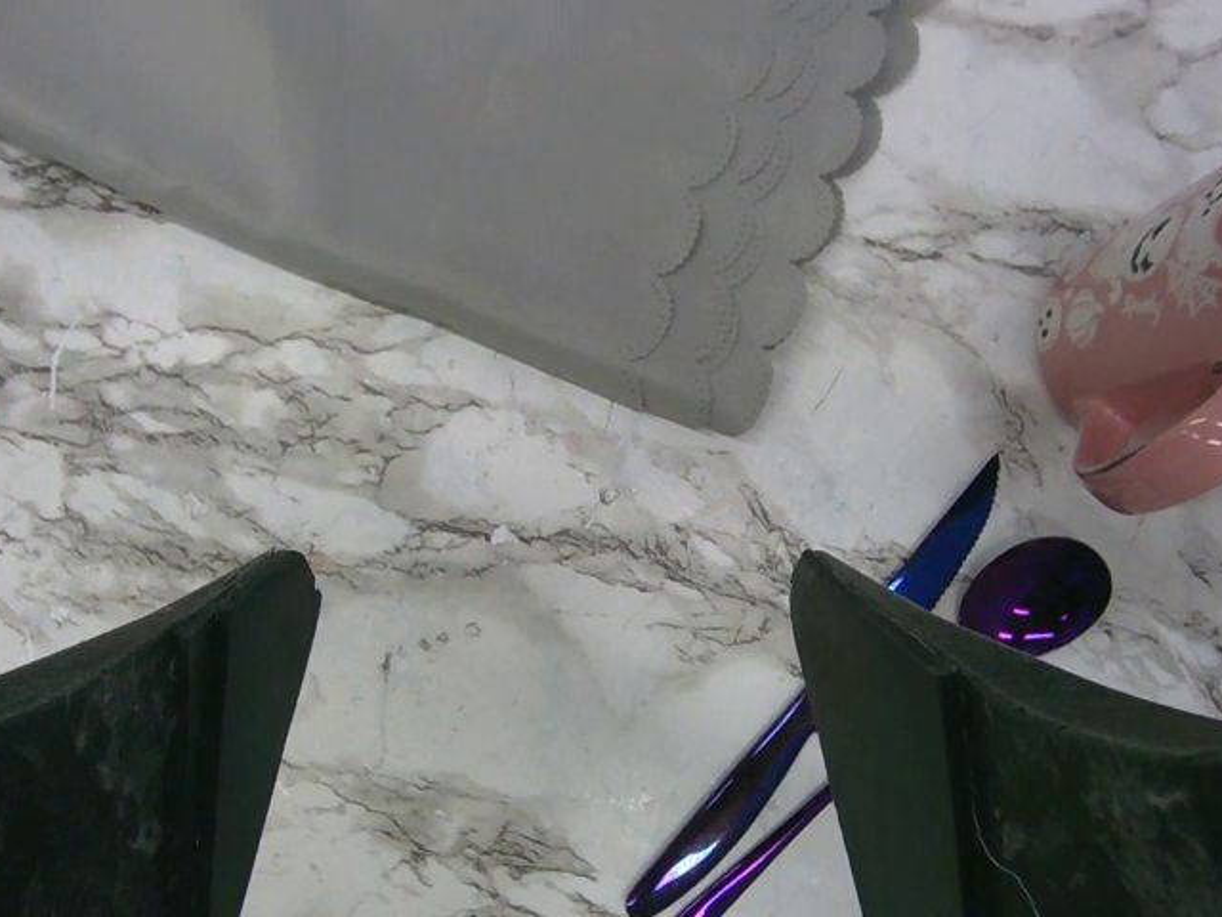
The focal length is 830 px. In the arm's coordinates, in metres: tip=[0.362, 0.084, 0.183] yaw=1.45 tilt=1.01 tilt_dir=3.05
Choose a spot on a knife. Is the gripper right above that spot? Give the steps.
Knife: at (711, 831)
Spot straight below the gripper: (585, 571)
Offset right in the image ≈ 0.046 m
Offset up in the image ≈ -0.096 m
Image right, in the arm's axes = (cos(yaw), sin(yaw)) = (cos(1.45), sin(1.45)) = (0.121, 0.993)
Image up, in the arm's axes = (-sin(yaw), cos(yaw)) = (-0.993, 0.121)
Move = offset right · image right + offset up · image up = 0.046 · (0.121, 0.993) + (-0.096) · (-0.993, 0.121) = (0.101, 0.034) m
Goal = tip + move = (0.362, 0.084) + (0.101, 0.034) = (0.463, 0.118) m
Distance to move = √(0.101² + 0.034²) = 0.107 m
Lined up (within 0.02 m)? 0.107 ≥ 0.02, so no
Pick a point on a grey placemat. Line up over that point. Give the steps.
Grey placemat: at (529, 167)
Spot straight below the gripper: (585, 571)
Offset right in the image ≈ -0.018 m
Offset up in the image ≈ 0.152 m
Image right, in the arm's axes = (cos(yaw), sin(yaw)) = (cos(1.45), sin(1.45)) = (0.121, 0.993)
Image up, in the arm's axes = (-sin(yaw), cos(yaw)) = (-0.993, 0.121)
Move = offset right · image right + offset up · image up = -0.018 · (0.121, 0.993) + 0.152 · (-0.993, 0.121) = (-0.153, 0.001) m
Goal = tip + move = (0.362, 0.084) + (-0.153, 0.001) = (0.209, 0.085) m
Distance to move = √((-0.153)² + 0.001²) = 0.153 m
Lined up before moving (within 0.02 m)? 0.153 ≥ 0.02, so no
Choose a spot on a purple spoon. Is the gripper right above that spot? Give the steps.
Purple spoon: at (1035, 597)
Spot straight below the gripper: (585, 571)
Offset right in the image ≈ 0.158 m
Offset up in the image ≈ -0.011 m
Image right, in the arm's axes = (cos(yaw), sin(yaw)) = (cos(1.45), sin(1.45)) = (0.121, 0.993)
Image up, in the arm's axes = (-sin(yaw), cos(yaw)) = (-0.993, 0.121)
Move = offset right · image right + offset up · image up = 0.158 · (0.121, 0.993) + (-0.011) · (-0.993, 0.121) = (0.030, 0.156) m
Goal = tip + move = (0.362, 0.084) + (0.030, 0.156) = (0.392, 0.240) m
Distance to move = √(0.030² + 0.156²) = 0.159 m
Lined up (within 0.02 m)? 0.159 ≥ 0.02, so no
